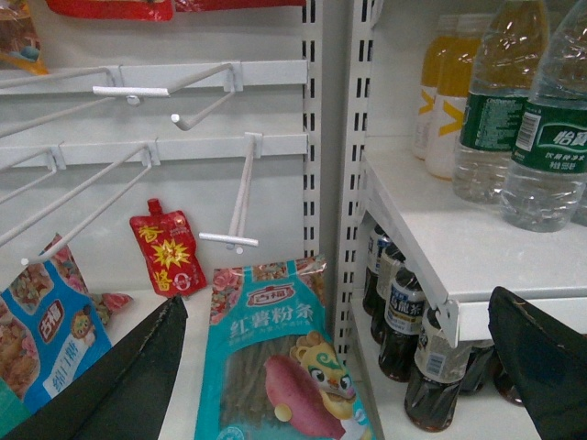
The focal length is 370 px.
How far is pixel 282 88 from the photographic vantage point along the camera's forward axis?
0.513 metres

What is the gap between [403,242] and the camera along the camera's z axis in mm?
388

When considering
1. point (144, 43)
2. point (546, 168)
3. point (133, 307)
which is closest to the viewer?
point (546, 168)

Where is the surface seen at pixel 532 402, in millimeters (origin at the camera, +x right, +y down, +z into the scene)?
(54, 40, 85)

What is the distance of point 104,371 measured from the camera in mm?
70

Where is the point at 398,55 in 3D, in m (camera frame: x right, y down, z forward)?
(0.133, -0.243, 0.503)

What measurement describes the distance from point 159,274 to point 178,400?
22.5 cm

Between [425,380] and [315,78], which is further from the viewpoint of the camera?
[315,78]

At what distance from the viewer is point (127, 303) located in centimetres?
62.2

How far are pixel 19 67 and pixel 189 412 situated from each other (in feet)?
1.554

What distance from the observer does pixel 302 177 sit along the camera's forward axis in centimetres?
58.9

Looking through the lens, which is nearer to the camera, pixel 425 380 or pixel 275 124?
pixel 425 380

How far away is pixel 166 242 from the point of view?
0.599m

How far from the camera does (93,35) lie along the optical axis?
17.57 inches

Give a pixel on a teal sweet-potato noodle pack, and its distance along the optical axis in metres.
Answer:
(276, 358), 0.456 metres

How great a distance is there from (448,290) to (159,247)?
0.470 metres

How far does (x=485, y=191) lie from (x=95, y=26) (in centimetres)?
49.8

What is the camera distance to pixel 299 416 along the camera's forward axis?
39.4 cm
